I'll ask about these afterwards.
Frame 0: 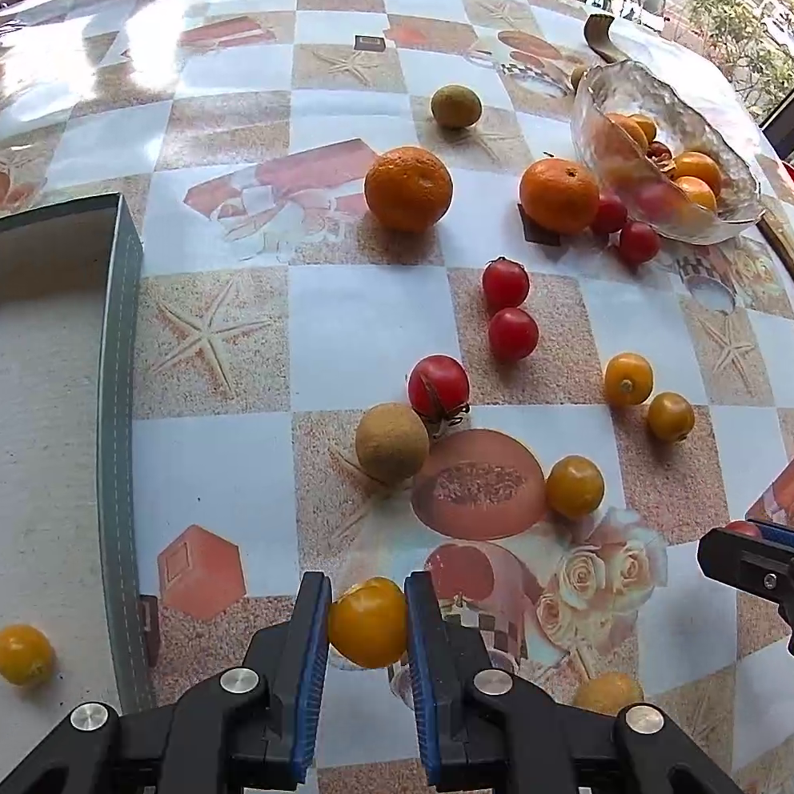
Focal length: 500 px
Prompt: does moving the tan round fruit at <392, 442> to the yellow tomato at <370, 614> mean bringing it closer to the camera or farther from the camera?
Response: Closer.

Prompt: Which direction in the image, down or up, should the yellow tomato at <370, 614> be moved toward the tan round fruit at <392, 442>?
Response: Up.

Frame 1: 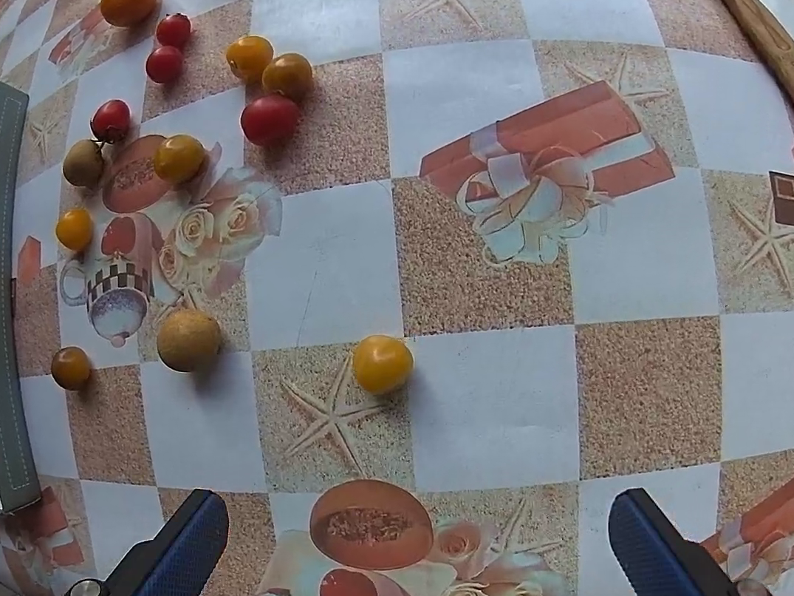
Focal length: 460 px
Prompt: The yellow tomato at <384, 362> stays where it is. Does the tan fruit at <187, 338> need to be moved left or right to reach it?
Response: Right.

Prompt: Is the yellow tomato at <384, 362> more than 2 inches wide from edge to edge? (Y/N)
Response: N.

